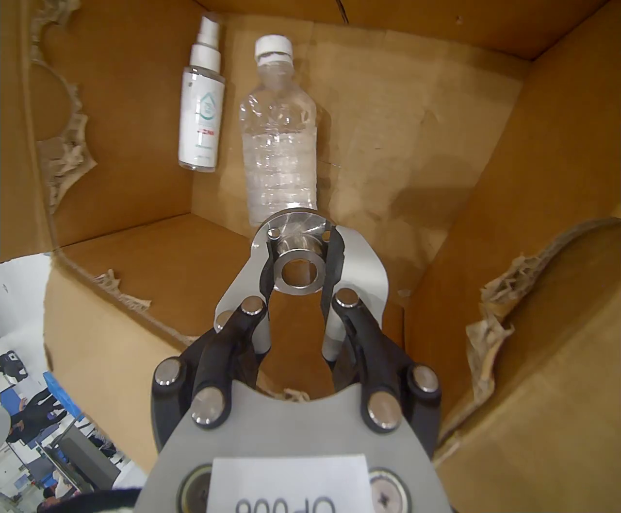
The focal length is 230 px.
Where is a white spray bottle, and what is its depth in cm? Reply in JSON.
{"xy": [201, 121], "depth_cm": 22.8}
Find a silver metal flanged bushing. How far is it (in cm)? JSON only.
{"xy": [296, 273], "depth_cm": 14.1}
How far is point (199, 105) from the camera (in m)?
0.221
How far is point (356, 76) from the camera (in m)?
0.189
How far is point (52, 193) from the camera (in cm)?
16.7
